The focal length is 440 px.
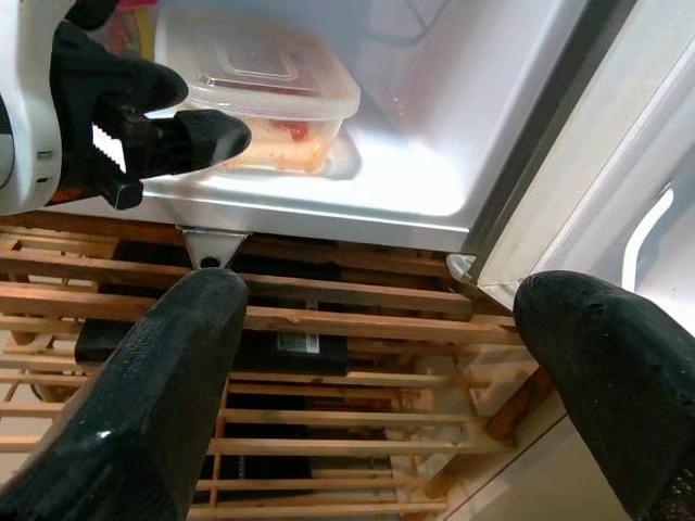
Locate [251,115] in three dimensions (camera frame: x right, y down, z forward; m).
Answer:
(-0.063, -0.094, 0.288)

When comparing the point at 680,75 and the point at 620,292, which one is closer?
the point at 620,292

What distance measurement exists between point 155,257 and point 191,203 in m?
0.054

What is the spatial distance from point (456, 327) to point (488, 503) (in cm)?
33.4

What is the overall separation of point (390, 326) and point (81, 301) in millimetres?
184

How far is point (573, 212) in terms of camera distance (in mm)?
228

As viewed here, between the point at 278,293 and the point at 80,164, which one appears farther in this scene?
the point at 278,293

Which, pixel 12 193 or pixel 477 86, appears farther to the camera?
pixel 477 86

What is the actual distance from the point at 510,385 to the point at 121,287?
13.78 inches

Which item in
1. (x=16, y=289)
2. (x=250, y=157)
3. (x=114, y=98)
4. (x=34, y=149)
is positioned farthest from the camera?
(x=250, y=157)

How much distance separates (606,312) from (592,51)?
0.191 metres

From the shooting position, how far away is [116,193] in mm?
165

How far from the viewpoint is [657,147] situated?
161 millimetres

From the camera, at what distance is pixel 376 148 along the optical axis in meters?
0.383

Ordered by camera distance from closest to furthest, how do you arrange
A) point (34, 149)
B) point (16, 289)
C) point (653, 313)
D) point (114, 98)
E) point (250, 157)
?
1. point (653, 313)
2. point (34, 149)
3. point (114, 98)
4. point (16, 289)
5. point (250, 157)

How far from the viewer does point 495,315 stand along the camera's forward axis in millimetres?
305

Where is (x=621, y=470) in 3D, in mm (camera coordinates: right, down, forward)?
(45, 35, 72)

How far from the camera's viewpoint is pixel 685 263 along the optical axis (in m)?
0.206

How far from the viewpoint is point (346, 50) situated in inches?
16.99

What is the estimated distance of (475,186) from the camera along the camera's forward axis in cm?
30.6

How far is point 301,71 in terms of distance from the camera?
1.086 feet

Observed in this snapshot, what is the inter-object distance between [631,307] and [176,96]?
0.209m

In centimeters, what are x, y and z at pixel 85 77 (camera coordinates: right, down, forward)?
(-9.0, -6.2, 14.9)
